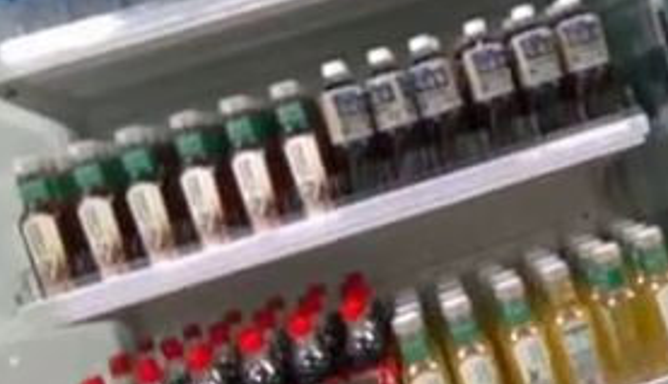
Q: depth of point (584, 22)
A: About 108.1 cm.
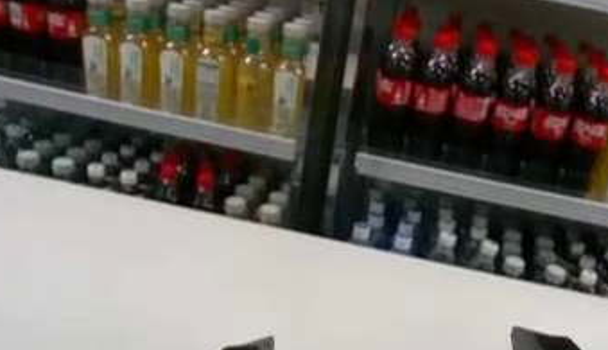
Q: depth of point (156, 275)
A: About 49.3 cm.
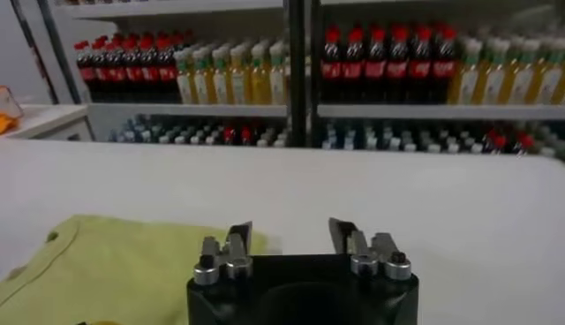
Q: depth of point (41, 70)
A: About 105.4 cm.
